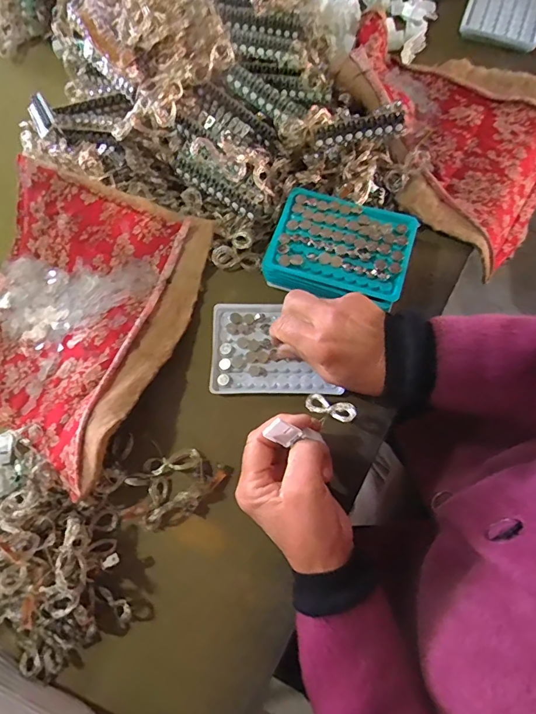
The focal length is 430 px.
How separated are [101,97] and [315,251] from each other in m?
0.28

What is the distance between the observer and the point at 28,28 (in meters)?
0.56

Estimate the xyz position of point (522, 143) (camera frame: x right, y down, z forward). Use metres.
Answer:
(0.291, -0.244, 0.492)

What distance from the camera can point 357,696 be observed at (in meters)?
0.29

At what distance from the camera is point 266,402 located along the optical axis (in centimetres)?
40.9

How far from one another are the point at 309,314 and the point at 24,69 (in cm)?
52.6

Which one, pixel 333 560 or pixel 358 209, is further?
pixel 358 209

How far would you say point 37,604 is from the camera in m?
0.32

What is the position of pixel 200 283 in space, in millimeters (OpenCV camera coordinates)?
(-71, -77, 452)

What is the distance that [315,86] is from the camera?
0.45 metres

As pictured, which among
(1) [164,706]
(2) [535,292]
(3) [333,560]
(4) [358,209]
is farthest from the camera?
(2) [535,292]

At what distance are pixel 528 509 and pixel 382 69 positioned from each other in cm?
48.2

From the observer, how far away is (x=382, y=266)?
0.41 m

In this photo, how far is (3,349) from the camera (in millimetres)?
429

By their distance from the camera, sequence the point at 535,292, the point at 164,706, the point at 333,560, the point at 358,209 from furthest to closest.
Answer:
the point at 535,292
the point at 358,209
the point at 164,706
the point at 333,560

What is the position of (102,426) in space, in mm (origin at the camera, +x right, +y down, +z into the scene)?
(-139, 58, 360)

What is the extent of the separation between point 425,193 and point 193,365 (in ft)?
1.00

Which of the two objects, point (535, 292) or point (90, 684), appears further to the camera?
point (535, 292)

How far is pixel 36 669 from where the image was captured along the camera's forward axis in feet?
1.16

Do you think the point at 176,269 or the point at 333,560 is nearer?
the point at 333,560

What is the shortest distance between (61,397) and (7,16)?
523 mm

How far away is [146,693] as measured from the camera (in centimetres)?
35.0

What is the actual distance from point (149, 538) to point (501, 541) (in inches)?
11.30
